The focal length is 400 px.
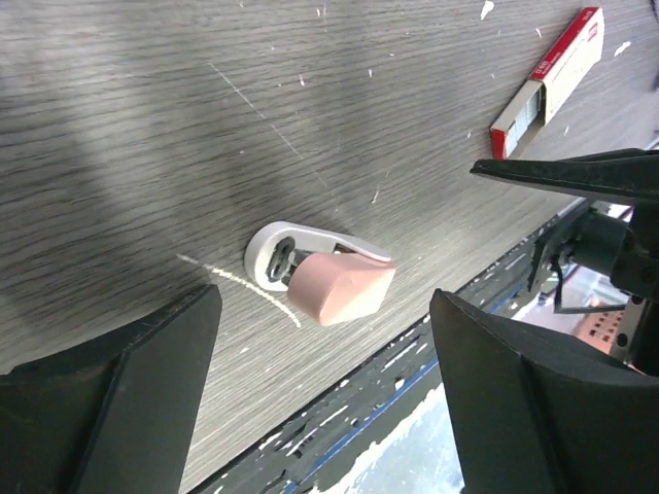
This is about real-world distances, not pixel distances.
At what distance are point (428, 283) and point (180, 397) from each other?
201 millimetres

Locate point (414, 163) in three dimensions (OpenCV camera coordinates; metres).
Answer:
(0.043, -0.044, 0.206)

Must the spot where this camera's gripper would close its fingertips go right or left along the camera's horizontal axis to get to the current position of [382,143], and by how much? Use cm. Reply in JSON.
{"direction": "right", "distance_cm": 2.6}

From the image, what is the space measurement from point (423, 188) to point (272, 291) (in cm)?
10.3

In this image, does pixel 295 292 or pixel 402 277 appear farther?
pixel 402 277

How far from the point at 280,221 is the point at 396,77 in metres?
0.080

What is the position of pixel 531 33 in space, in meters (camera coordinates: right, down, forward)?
(0.117, -0.125, 0.232)

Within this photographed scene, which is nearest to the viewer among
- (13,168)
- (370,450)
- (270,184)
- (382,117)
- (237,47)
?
(13,168)

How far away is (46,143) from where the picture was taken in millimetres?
98

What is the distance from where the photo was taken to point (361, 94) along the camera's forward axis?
0.162 m

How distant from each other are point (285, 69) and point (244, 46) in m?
0.017

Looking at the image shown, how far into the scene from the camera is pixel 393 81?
17.2 cm

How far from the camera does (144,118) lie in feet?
0.365

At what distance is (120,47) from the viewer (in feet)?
0.330

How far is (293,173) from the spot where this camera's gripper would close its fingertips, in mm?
48

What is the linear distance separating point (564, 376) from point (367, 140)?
130 mm

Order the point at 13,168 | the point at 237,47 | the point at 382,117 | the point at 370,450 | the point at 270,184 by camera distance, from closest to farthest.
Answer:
the point at 13,168 → the point at 237,47 → the point at 270,184 → the point at 382,117 → the point at 370,450

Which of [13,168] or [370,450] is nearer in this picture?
[13,168]

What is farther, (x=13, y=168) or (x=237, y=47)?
(x=237, y=47)

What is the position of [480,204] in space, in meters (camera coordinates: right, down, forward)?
(0.104, -0.031, 0.279)

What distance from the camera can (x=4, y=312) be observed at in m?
0.107

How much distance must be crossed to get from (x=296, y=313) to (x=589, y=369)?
0.443 ft

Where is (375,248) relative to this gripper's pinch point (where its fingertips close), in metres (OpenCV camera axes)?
(0.023, -0.017, 0.033)

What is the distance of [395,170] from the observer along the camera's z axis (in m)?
0.198

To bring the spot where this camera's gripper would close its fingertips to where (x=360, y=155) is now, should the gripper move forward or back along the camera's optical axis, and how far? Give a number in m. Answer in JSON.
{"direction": "forward", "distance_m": 0.027}

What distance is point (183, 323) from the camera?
108 mm

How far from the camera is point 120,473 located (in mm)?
78
